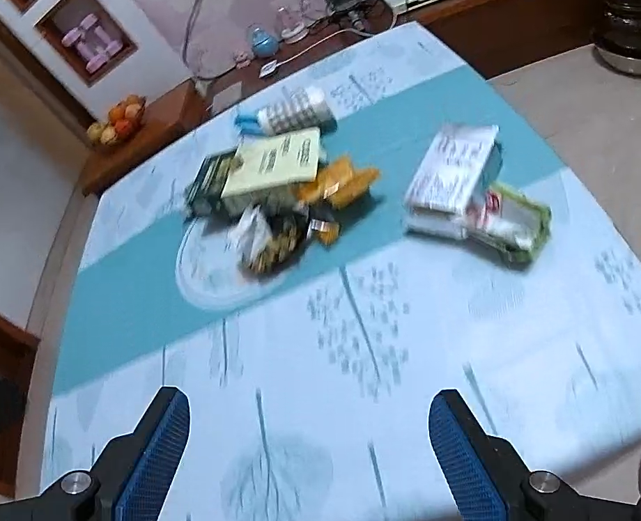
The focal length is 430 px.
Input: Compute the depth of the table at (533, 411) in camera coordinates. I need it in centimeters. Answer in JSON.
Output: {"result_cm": 25.2}
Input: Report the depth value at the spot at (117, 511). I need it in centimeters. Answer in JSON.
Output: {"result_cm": 6.5}
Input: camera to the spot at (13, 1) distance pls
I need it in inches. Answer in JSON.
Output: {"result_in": 47.5}
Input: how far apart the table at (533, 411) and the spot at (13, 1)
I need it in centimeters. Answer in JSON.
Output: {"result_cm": 210.4}
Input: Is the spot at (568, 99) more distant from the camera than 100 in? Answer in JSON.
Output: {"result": false}
